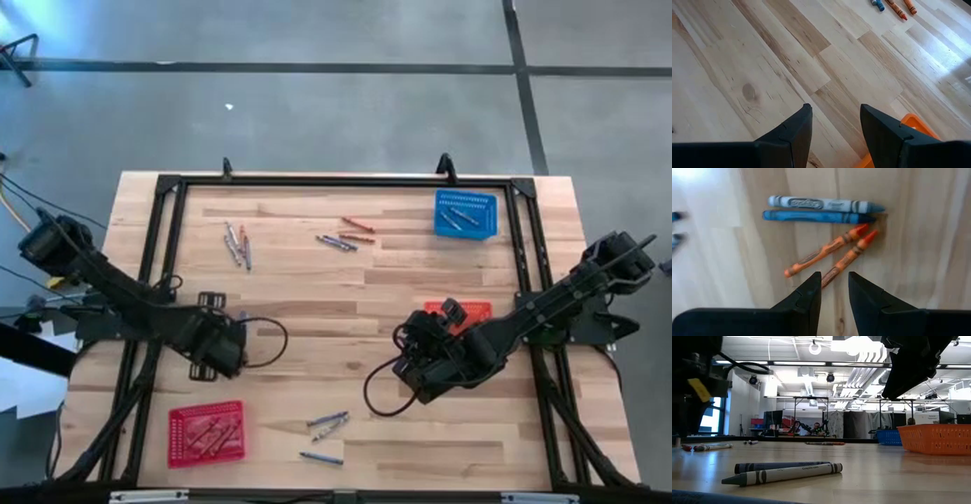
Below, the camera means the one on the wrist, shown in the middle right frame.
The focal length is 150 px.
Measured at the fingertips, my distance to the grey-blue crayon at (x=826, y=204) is 5.7 centimeters.
